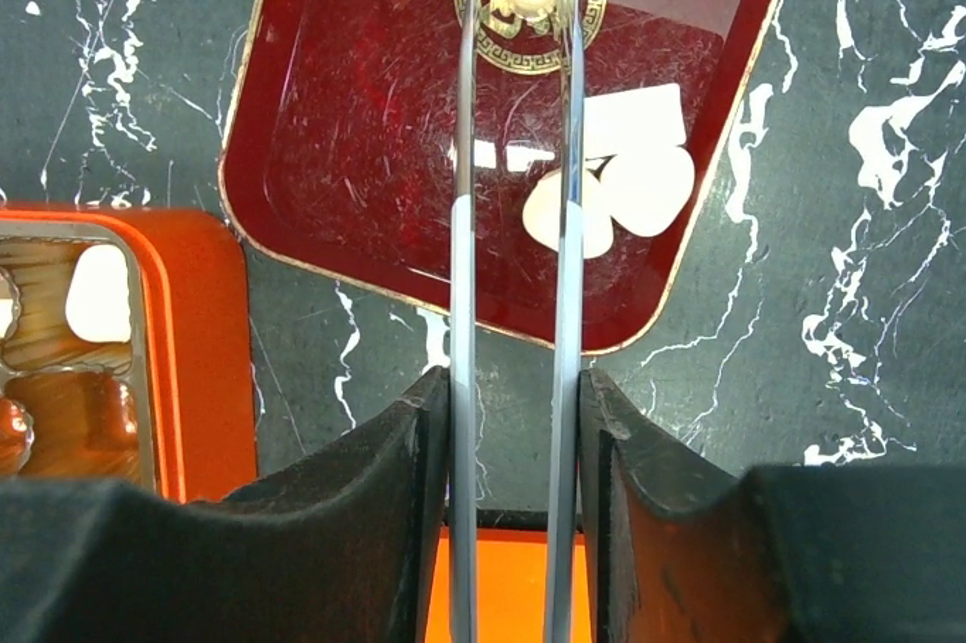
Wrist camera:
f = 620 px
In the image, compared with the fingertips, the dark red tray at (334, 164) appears higher.
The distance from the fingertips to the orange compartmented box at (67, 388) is 17.3 cm.
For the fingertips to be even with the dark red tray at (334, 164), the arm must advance 11.1 cm.
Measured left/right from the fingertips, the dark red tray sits 7.2 cm left.
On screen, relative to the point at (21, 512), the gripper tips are higher.
